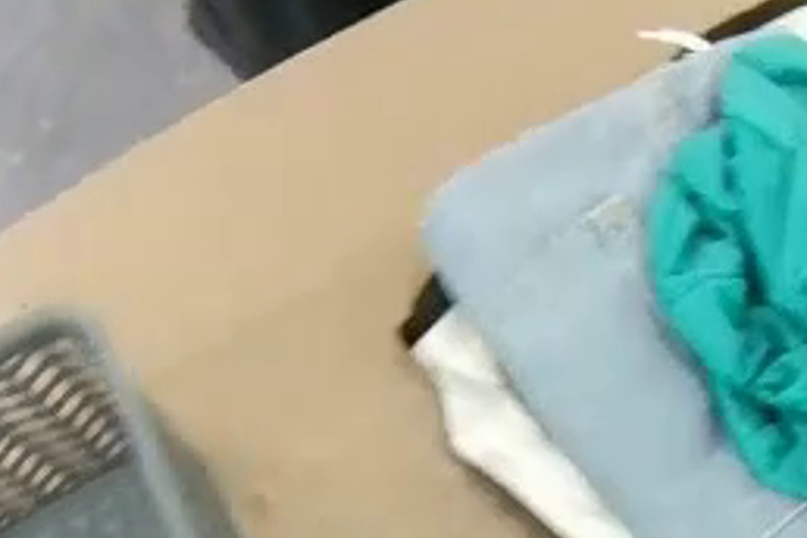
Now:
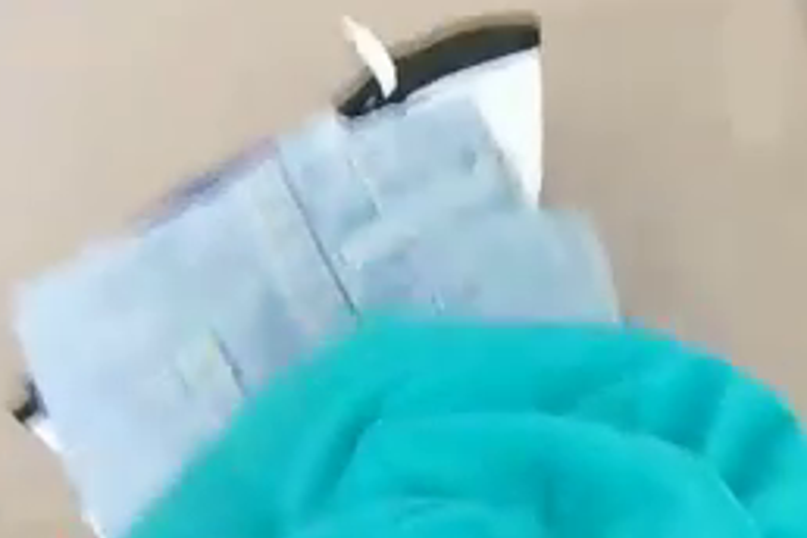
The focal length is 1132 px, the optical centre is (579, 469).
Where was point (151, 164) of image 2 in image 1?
[481, 159]
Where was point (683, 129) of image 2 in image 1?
out of view
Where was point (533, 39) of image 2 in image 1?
out of view
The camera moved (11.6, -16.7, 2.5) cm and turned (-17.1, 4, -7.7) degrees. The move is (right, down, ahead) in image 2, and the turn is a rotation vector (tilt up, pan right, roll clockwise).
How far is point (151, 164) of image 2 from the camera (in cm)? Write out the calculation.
Same point in image 1: (481, 159)
Lens distortion: too large to triangulate
Depth by eye ~ 40.2 cm
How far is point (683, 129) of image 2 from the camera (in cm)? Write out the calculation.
Same point in image 1: out of view, so can't triangulate
Depth by eye ~ 41.9 cm
